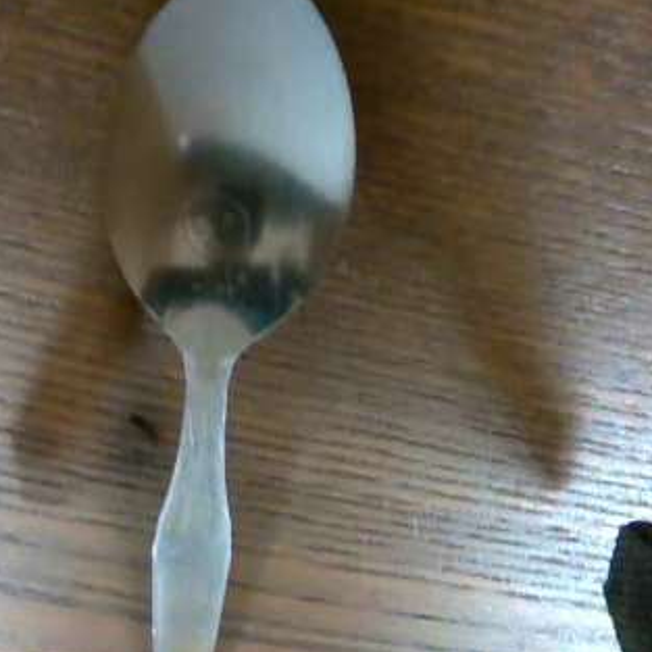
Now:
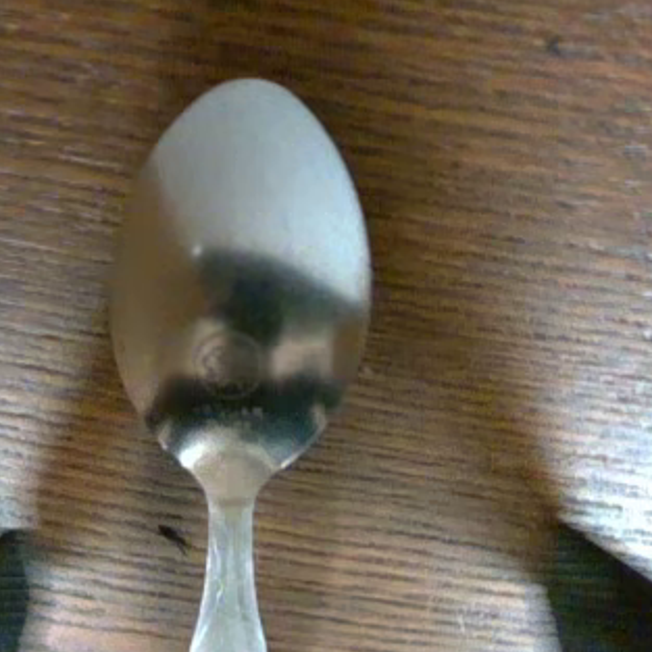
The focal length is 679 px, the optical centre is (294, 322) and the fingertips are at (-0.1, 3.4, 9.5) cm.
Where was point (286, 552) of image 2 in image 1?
[253, 447]
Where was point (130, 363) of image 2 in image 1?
[116, 233]
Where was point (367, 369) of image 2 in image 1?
[343, 264]
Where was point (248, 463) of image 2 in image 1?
[227, 332]
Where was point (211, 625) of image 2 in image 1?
[179, 500]
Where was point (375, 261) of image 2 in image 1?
[359, 150]
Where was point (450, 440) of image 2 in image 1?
[418, 340]
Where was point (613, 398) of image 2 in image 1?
[572, 307]
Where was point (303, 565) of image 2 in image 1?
[268, 460]
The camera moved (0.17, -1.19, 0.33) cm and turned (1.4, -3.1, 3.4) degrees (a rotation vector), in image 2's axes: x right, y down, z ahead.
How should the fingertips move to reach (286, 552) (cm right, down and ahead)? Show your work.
In image 1: (253, 447)
Lens distortion: small
Corrected for the turn = (253, 447) rotated by (-1.4, 3.1, -3.4) degrees = (298, 465)
Disparity in y = 465 - 552 = -87 px
Pixels from centre = 465 - 322 = 143 px
Depth = (focal length * move down - pixels from centre * move ahead) / disparity = (679 * (-1.19) - 143 * 0.33) / (-87) = (-808.01 - 47.19) / (-87) = -855.2 / (-87) = 9.8 cm
Right of the camera = (x - centre x) * depth / focal length = (286 - 294) * 9.8 / 679 = -0.1 cm
Down from the camera = (y - centre y) * depth / focal length = (552 - 322) * 9.8 / 679 = 3.3 cm
From the fingertips = (right, down, depth) - fingertips = (-0.1, 3.3, 9.8) - (-0.1, 3.4, 9.5) = (0.0, -0.1, 0.3) cm
Is that point where the fingertips would close? yes
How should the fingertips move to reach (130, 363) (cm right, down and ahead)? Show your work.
In image 1: (116, 233)
Lens distortion: small
Corrected for the turn = (116, 233) rotated by (-1.4, 3.1, -3.4) degrees = (151, 260)
Disparity in y = 260 - 363 = -103 px
Pixels from centre = 260 - 322 = -62 px
Depth = (focal length * move down - pixels from centre * move ahead) / disparity = (679 * (-1.19) - (-62) * 0.33) / (-103) = (-808.01 - (-20.46)) / (-103) = -787.55 / (-103) = 7.6 cm
Right of the camera = (x - centre x) * depth / focal length = (130 - 294) * 7.6 / 679 = -1.8 cm
Down from the camera = (y - centre y) * depth / focal length = (363 - 322) * 7.6 / 679 = 0.5 cm
From the fingertips = (right, down, depth) - fingertips = (-1.8, 0.5, 7.6) - (-0.1, 3.4, 9.5) = (-1.7, -2.9, -1.9) cm
Is that point where the fingertips would close? no
